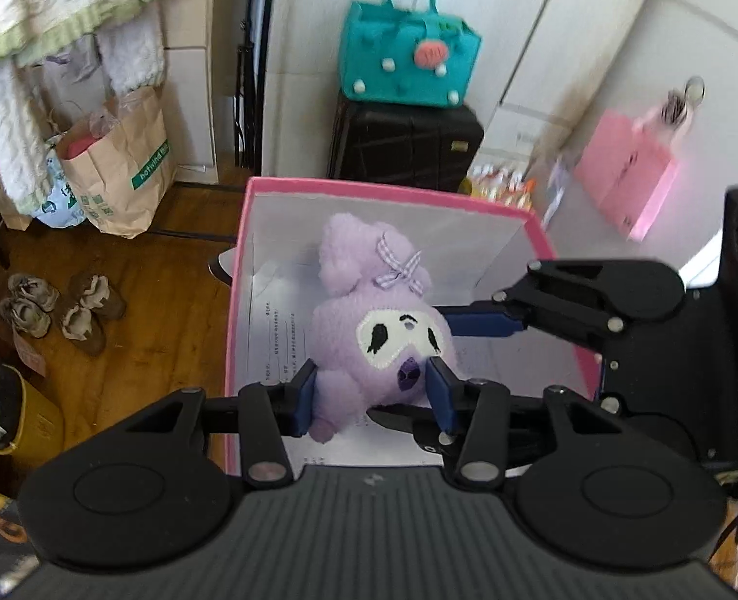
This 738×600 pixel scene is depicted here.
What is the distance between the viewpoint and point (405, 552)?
0.042 metres

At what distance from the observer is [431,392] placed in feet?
0.443

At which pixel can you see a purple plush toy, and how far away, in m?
[369,332], 0.145 m

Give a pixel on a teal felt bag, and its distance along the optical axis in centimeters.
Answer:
[407,55], 63.4 centimeters

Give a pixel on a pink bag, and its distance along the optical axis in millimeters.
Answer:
(626, 177), 785 millimeters

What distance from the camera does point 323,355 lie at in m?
0.144

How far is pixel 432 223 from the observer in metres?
0.246

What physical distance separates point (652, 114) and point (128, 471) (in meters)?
1.174

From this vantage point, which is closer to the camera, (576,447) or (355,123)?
(576,447)

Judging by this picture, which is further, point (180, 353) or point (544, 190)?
point (544, 190)

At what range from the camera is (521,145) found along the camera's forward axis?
1.108 m

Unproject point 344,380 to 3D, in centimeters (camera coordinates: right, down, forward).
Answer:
(-1.0, 3.1, 13.8)

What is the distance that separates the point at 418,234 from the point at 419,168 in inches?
26.74

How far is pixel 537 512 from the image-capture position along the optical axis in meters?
0.047

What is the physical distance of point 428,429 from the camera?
0.138m

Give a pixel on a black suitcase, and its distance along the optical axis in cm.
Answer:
(403, 142), 78.8 cm

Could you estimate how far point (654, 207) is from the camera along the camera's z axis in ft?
2.380

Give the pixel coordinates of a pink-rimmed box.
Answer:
(238, 273)

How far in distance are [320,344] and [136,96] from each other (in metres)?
0.974

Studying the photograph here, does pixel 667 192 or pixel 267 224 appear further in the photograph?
pixel 667 192

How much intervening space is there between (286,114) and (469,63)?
0.514 metres

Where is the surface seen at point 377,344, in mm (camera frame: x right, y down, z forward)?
(3, 18, 143)
